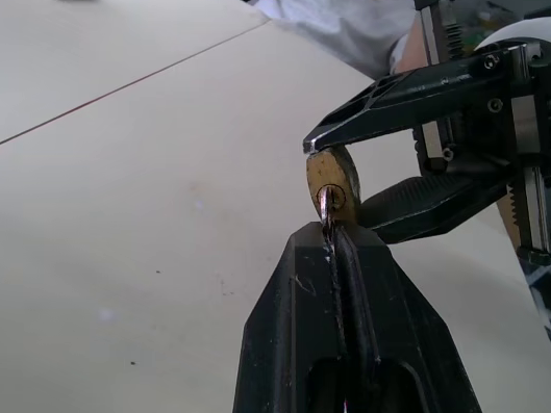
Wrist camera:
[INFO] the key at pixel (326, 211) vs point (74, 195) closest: The key at pixel (326, 211)
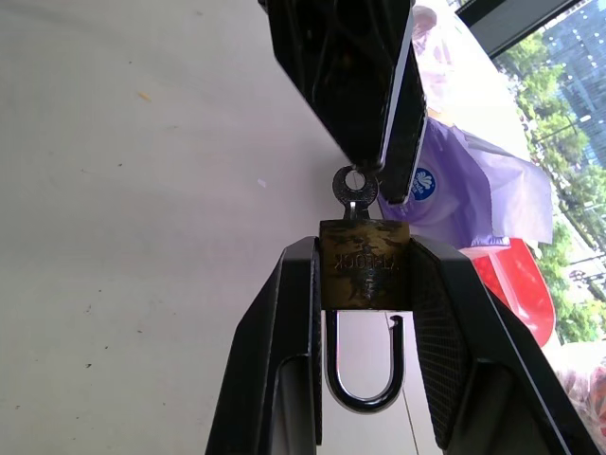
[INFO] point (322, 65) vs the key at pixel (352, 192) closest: Point (322, 65)
